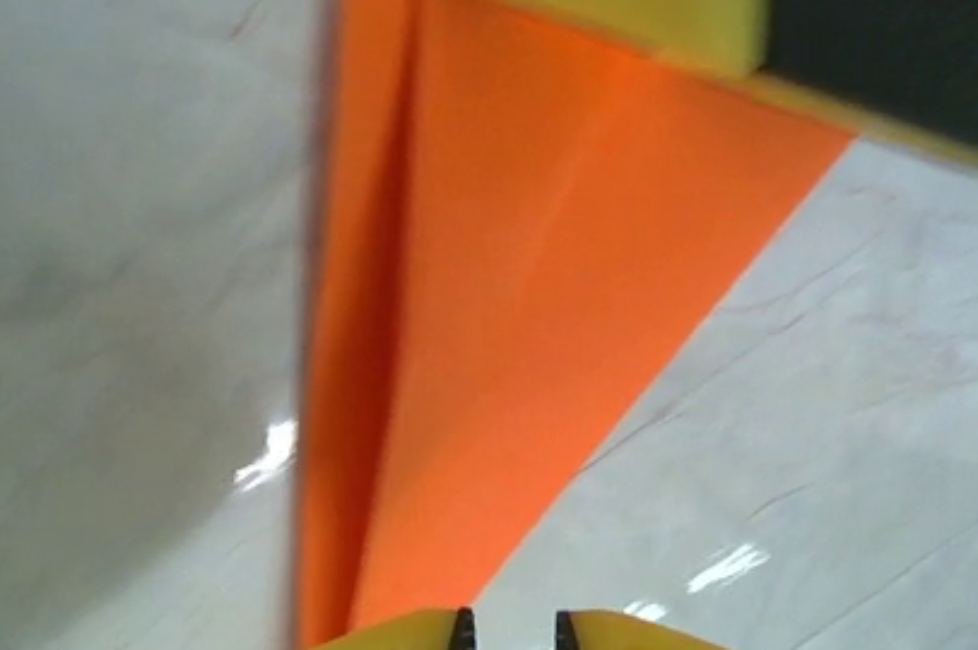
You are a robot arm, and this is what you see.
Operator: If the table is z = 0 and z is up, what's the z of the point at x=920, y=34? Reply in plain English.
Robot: Its height is 5.6 centimetres.
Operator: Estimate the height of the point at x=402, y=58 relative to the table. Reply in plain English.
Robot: It's 0.0 centimetres up.
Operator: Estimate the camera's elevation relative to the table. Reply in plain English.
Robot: The camera is at 9.6 centimetres.
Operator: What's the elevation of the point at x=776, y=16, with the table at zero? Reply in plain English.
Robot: It's 4.8 centimetres up.
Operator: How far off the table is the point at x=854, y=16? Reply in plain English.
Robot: Its height is 5.2 centimetres.
